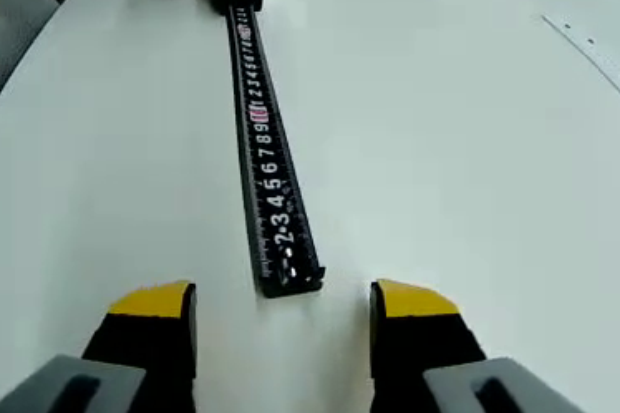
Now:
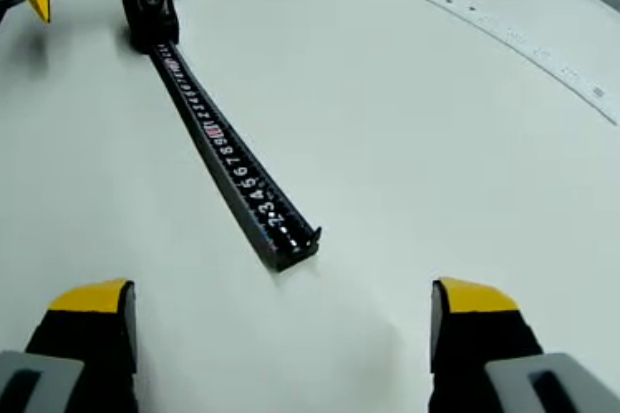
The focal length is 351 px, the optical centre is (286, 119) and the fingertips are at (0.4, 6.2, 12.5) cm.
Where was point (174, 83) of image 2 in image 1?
[239, 52]
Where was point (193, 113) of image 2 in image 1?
[243, 89]
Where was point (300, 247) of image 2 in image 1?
[297, 281]
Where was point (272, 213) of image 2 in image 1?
[284, 228]
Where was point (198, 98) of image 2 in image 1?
[257, 73]
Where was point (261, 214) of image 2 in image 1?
[270, 226]
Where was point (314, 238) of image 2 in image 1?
[317, 274]
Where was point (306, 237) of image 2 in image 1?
[308, 271]
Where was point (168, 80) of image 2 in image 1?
[234, 47]
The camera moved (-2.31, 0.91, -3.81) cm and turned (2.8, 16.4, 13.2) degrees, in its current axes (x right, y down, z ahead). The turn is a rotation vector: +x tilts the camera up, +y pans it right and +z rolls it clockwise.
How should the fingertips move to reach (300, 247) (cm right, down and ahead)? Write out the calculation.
In image 1: (297, 281)
Lens distortion: significant, but it mostly cancels in the depth
Without the rotation = (297, 281) rotated by (-2.8, -16.4, -13.2) degrees = (236, 310)
Disparity in x = 236 - 300 = -64 px
Pixels from centre = 236 - 286 = -50 px
Depth = (focal length × move right - pixels from centre × move ahead) / disparity = (351 × (-2.31) - (-50) × (-3.81)) / (-64) = (-810.81 - 190.5) / (-64) = -1001.31 / (-64) = 15.6 cm
Right of the camera ≈ 0.7 cm
Down from the camera ≈ 6.0 cm
From the fingertips = (right, down, depth) - fingertips = (0.7, 6.0, 15.6) - (0.4, 6.2, 12.5) = (0.3, -0.2, 3.1) cm
Is that point where the fingertips would close? no
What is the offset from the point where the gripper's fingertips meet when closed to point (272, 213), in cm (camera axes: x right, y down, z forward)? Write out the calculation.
In image 1: (284, 228)
Lens distortion: small
Without the rotation = (284, 228) rotated by (-2.8, -16.4, -13.2) degrees = (210, 260)
Disparity in x = 210 - 272 = -62 px
Pixels from centre = 210 - 286 = -76 px
Depth = (focal length × move right - pixels from centre × move ahead) / disparity = (351 × (-2.31) - (-76) × (-3.81)) / (-62) = (-810.81 - 289.56) / (-62) = -1100.37 / (-62) = 17.7 cm
Right of the camera ≈ -0.7 cm
Down from the camera ≈ 4.9 cm
From the fingertips = (right, down, depth) - fingertips = (-0.7, 4.9, 17.7) - (0.4, 6.2, 12.5) = (-1.1, -1.3, 5.2) cm
Is that point where the fingertips would close? no
